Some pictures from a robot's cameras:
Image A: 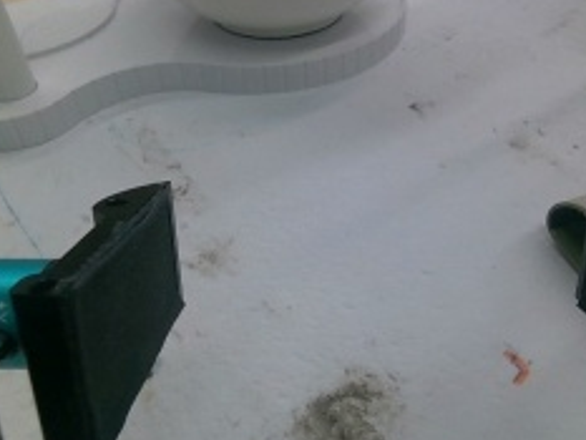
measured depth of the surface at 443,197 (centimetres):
22
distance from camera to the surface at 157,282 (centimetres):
10
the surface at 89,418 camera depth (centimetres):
7
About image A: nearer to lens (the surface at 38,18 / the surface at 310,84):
surface at 310,84
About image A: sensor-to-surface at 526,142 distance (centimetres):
24
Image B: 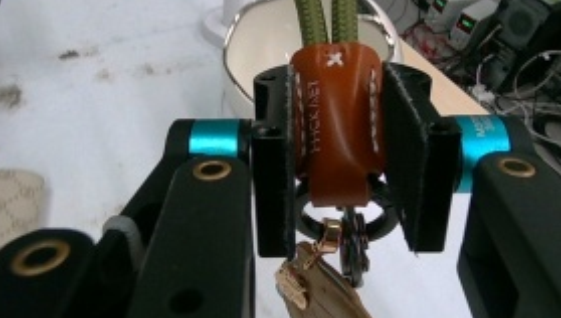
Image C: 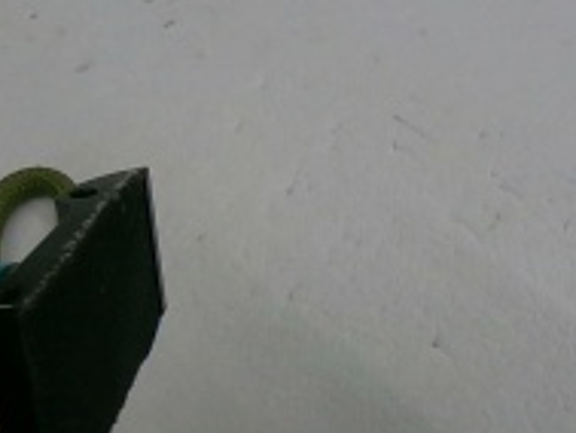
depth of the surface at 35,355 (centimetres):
7
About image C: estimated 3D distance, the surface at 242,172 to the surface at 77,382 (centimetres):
11
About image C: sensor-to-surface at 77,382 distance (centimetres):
8
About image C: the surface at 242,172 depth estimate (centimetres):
19
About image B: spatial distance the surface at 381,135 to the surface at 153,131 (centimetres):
28
